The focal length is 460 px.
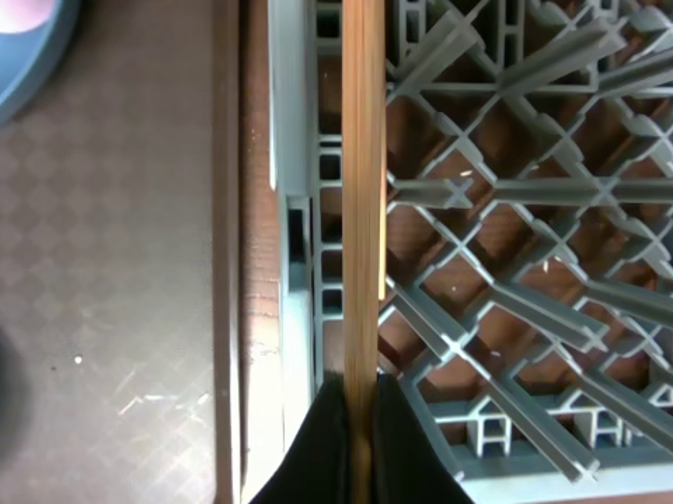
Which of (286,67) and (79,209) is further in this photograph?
(79,209)

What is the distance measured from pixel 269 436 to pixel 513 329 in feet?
0.491

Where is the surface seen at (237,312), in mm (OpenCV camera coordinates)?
(-52, 32, 240)

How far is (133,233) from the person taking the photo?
9.15 inches

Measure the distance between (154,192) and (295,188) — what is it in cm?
12.1

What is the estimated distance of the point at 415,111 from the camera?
0.233 metres

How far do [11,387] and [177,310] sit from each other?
3.68 inches

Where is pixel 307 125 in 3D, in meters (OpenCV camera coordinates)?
(-0.009, -0.039, 0.139)

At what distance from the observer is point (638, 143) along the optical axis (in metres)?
0.234

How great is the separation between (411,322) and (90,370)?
0.169 m

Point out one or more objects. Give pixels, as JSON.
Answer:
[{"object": "grey rack", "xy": [576, 210]}, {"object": "wooden chopstick", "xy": [363, 182]}]

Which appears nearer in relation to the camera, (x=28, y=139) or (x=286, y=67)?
(x=286, y=67)

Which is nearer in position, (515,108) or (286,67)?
(286,67)

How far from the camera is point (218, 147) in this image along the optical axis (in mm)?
230

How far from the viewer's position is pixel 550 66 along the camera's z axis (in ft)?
0.598

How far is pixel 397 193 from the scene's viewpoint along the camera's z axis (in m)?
0.221

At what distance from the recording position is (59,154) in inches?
8.86

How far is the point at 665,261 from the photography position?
241mm
